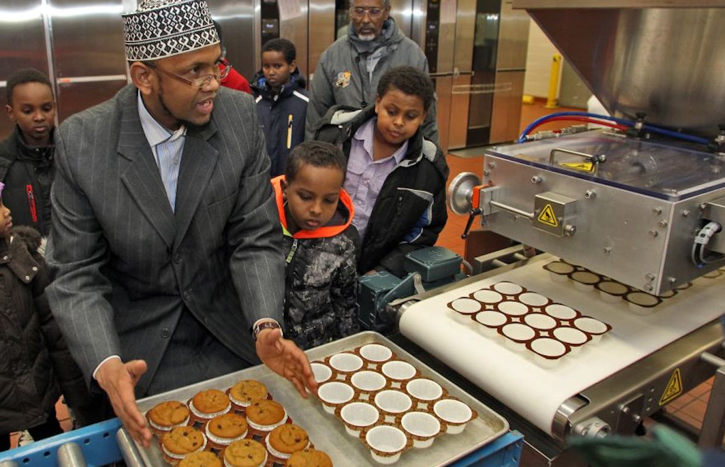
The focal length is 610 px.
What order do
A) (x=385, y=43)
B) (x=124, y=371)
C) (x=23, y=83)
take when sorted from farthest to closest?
(x=385, y=43), (x=23, y=83), (x=124, y=371)

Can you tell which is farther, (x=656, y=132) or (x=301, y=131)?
(x=301, y=131)

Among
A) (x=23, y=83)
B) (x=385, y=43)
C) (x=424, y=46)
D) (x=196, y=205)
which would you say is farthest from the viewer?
(x=424, y=46)

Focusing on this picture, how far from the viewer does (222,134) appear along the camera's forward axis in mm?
1532

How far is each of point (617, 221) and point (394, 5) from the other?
5828 millimetres

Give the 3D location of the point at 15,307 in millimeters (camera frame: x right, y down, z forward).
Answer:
(-1048, 225, 1798)

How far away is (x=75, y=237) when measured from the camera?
1383 millimetres

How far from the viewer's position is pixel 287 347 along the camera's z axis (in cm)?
128

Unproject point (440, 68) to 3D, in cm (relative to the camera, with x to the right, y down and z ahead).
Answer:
(91, -194, 718)

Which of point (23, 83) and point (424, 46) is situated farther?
point (424, 46)

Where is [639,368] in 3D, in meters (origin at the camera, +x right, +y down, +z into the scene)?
(0.60, 0.30, 1.35)

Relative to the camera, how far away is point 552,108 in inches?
442

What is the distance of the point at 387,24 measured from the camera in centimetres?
327

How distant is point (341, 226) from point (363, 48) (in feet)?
5.43

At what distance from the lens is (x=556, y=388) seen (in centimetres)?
126

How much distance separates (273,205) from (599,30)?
3.51ft

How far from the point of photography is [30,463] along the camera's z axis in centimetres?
111

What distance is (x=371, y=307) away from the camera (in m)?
1.77

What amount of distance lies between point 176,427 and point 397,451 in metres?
0.43

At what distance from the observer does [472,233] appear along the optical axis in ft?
6.81

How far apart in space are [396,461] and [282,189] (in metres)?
1.07

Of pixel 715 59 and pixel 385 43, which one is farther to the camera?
pixel 385 43

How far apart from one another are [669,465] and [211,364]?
1225 mm
